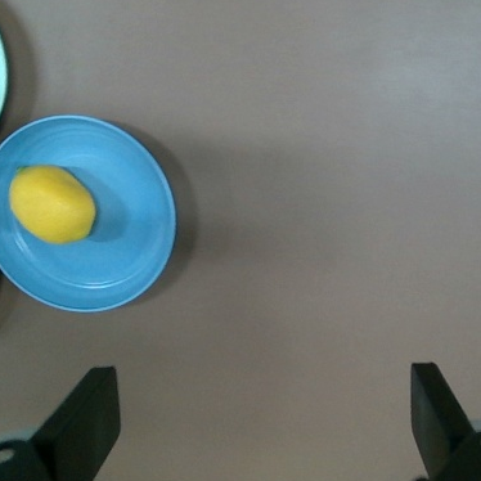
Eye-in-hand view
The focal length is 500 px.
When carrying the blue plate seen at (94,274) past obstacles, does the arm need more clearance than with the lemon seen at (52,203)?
Yes
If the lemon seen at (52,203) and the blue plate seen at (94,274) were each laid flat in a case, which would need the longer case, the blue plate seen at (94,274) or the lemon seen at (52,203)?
The blue plate
